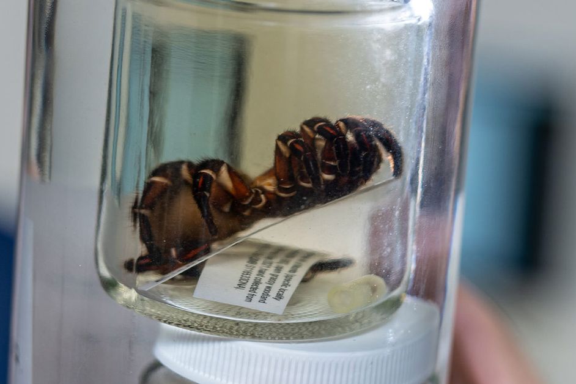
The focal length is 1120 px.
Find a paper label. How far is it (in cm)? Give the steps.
Location: (255, 276)
Edges: (198, 285), (324, 255)
Size in the image = √((324 - 198)² + (285 - 255)²) = 130 px
Actual size ≈ 1.9 cm
Depth = focal length · actual size / size in the image = 1120 · 1.9 / 130 = 16.4 cm
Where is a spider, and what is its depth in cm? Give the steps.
Location: (255, 198)
Edges: (123, 264), (394, 139)
Size in the image = √((394 - 123)² + (264 - 139)²) = 298 px
Actual size ≈ 4.3 cm
Depth = focal length · actual size / size in the image = 1120 · 4.3 / 298 = 16.2 cm
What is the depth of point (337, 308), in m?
0.166
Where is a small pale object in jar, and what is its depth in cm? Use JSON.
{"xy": [356, 293], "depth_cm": 16.7}
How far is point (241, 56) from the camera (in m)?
0.169
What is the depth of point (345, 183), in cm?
16.4
